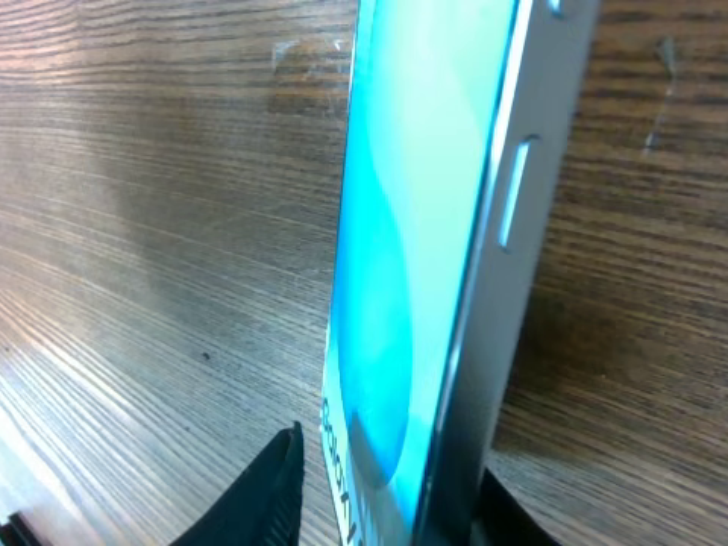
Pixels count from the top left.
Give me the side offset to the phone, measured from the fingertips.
1.2 centimeters right

